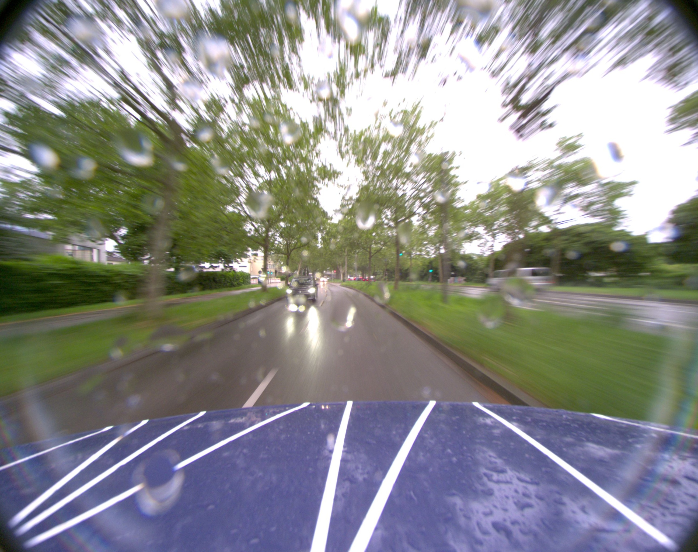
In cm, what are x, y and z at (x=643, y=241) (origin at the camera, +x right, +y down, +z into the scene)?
(2830, -357, 2367)

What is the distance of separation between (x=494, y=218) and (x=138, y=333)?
30.5 metres

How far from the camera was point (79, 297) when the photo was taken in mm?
14208

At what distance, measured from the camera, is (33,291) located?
12179mm

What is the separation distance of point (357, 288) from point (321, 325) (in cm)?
1676

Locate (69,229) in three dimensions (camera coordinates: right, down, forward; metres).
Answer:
(-22.44, -3.93, 19.56)

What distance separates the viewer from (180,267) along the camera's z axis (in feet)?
75.2

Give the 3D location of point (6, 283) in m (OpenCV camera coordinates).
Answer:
(-15.55, 0.21, 11.09)

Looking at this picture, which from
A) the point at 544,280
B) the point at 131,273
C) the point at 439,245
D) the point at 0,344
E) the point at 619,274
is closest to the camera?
the point at 0,344

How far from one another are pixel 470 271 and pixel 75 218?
51391 millimetres

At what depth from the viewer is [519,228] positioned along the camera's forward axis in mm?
5944

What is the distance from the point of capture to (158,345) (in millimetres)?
5846

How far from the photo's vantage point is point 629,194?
1905 centimetres

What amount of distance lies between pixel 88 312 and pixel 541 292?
84.4ft

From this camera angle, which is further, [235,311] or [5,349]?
[235,311]

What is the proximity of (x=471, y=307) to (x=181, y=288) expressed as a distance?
25.2 metres

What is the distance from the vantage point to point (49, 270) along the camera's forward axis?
1299 centimetres

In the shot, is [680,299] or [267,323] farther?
[680,299]

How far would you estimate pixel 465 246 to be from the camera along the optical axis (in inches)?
1670

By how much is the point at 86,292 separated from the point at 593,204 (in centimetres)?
3265

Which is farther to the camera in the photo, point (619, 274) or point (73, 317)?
point (619, 274)

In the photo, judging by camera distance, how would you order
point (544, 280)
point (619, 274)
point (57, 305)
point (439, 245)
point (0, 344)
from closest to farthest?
point (0, 344)
point (57, 305)
point (544, 280)
point (619, 274)
point (439, 245)

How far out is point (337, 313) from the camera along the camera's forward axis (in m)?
10.9
